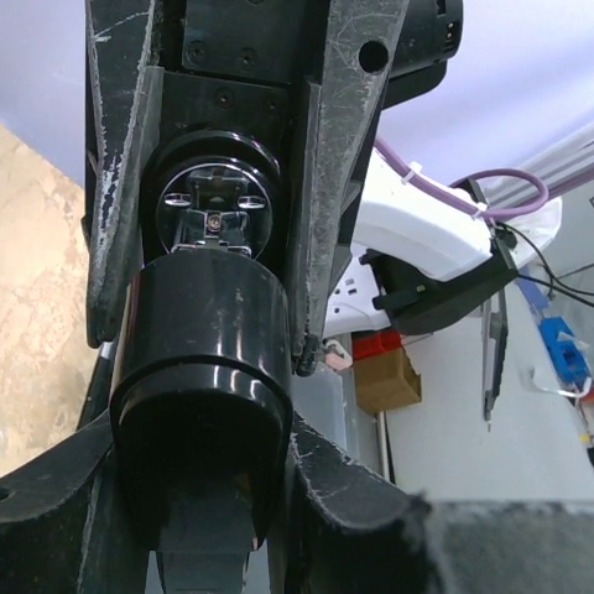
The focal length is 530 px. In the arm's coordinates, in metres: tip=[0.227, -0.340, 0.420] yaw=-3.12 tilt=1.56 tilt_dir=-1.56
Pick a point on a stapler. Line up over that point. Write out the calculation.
Stapler: pixel (202, 353)
Where the gripper would land: left of the picture
Error right in the picture ≈ -0.046 m (measured parallel to the ground, though from here the point appears right of the landing spot)
Error up in the picture ≈ -0.034 m
Picture right, in the arm's axes = (cos(yaw), sin(yaw)) = (cos(-3.12), sin(-3.12)) = (-1.000, -0.022)
Picture up, in the arm's axes = (-sin(yaw), cos(yaw)) = (0.022, -1.000)
Move = error right × picture right + error up × picture up = -0.046 × (-1.000, -0.022) + (-0.034) × (0.022, -1.000) = (0.045, 0.035) m
Goal = tip + move = (0.227, -0.340) + (0.045, 0.035) = (0.272, -0.305) m
Distance to move = √(0.045² + 0.035²) = 0.057 m
Lined up before moving (within 0.02 m)? 0.057 ≥ 0.02, so no
